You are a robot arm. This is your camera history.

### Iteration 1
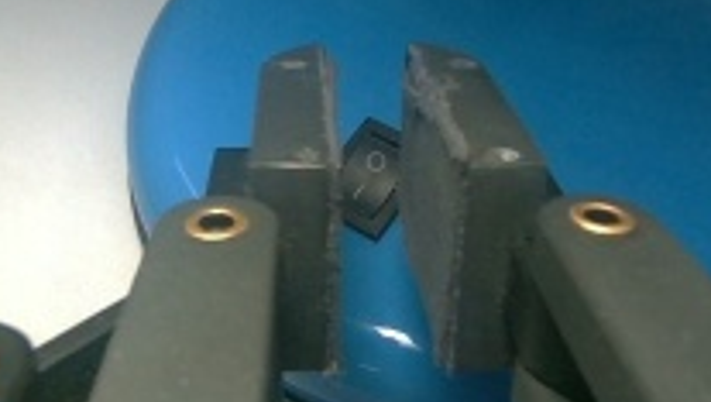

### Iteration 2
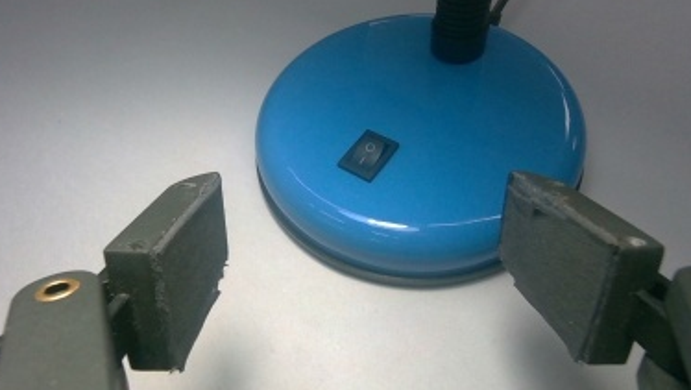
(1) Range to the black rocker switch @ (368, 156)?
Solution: ~15.7 cm
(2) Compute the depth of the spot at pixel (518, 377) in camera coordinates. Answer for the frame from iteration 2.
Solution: ~13.3 cm
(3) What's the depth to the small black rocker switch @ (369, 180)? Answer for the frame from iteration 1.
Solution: ~13.4 cm
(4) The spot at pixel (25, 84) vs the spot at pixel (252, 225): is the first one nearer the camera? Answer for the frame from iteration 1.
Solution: no
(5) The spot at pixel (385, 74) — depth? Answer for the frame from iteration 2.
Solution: ~18.2 cm
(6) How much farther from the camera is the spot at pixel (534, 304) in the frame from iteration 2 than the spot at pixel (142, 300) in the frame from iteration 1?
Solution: 2.9 cm
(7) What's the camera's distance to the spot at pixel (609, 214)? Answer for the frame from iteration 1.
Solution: ~7.6 cm
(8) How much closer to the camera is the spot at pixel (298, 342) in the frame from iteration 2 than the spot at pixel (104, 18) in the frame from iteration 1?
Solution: 4.5 cm
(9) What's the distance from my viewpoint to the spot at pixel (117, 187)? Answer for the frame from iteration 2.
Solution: ~19.0 cm
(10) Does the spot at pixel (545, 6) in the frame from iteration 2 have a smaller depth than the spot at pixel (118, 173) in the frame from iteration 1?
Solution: no
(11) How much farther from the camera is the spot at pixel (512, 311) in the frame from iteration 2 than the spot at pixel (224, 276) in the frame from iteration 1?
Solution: 7.9 cm
